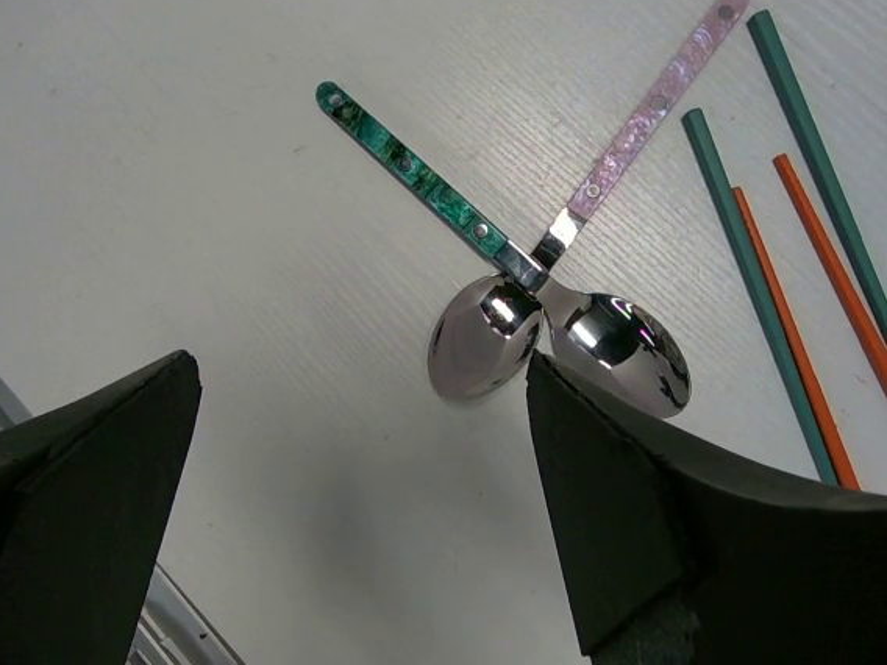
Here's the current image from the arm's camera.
whats the distance to the pink-handled spoon @ (647, 111) from the gripper fingers
~0.195 metres

Determine the left-right offset of the green-handled spoon @ (420, 188) from the fingertips.
Right: 0.020 metres

Along the gripper's pointing direction, would the green-handled spoon @ (420, 188) lie beyond a 0.06 metres advance? Answer yes or no.
Yes

